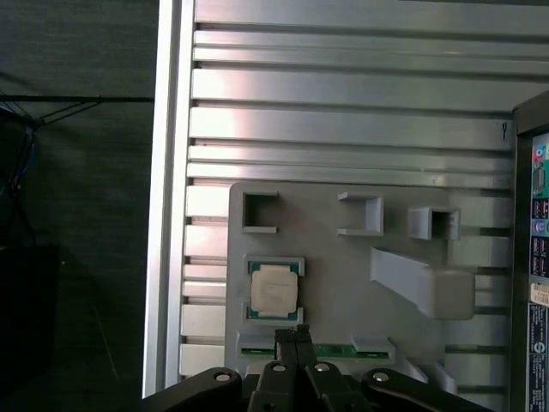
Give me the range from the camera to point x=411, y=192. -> 33.7 centimetres
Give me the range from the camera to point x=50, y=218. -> 120.1 centimetres
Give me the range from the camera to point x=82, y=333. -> 117.6 centimetres
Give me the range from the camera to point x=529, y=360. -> 32.2 centimetres
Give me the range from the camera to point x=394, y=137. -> 34.5 centimetres
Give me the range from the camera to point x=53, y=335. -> 116.9 centimetres
